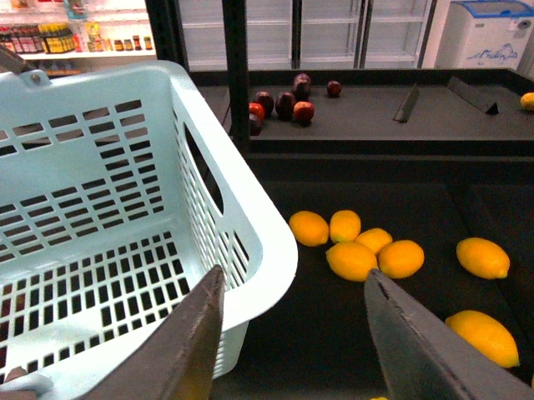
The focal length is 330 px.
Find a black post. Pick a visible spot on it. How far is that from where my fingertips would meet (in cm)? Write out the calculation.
Where the fingertips would meet: pixel (293, 278), depth ≈ 10.0 cm
Black post: pixel (238, 25), depth ≈ 75.0 cm
Forward = object depth - fingertip depth = 75.0 - 10.0 = 65.0 cm
Right of the fingertips ≈ -7.3 cm
Down from the fingertips ≈ -43.0 cm
Distance = √(forward² + right² + down²) = √(65.0² + (-7.3)² + (-43.0)²) = 78.3 cm
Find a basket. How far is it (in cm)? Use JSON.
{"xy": [113, 225], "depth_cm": 40.0}
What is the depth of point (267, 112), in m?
1.169
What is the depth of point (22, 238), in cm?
36.0
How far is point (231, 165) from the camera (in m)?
0.229
